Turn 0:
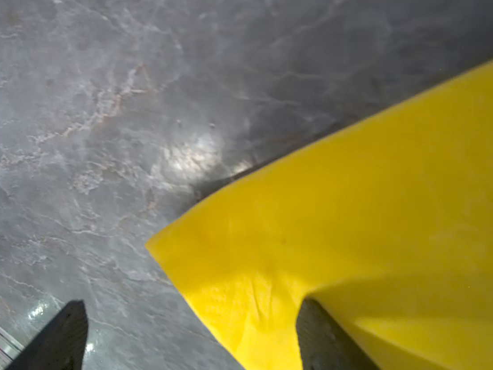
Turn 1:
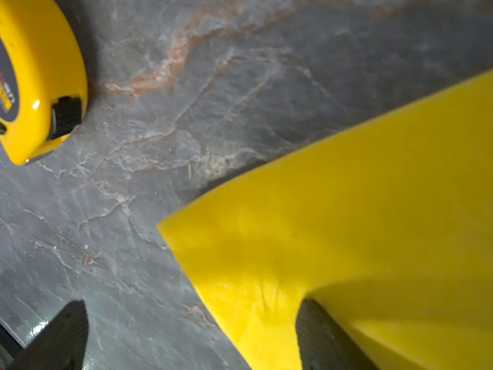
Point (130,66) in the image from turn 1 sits 0.097 m from the camera.
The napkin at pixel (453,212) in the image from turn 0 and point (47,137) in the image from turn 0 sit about 0.141 m from each other.
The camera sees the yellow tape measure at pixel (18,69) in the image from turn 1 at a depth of 0.081 m.
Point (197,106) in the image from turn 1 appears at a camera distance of 0.093 m.
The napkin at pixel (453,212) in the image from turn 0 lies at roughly 0.074 m from the camera.
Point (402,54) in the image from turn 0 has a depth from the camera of 0.067 m.
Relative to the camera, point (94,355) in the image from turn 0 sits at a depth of 0.187 m.
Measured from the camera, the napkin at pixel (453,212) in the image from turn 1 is 0.075 m away.
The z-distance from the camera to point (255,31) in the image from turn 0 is 0.073 m.
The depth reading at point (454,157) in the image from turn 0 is 0.070 m.
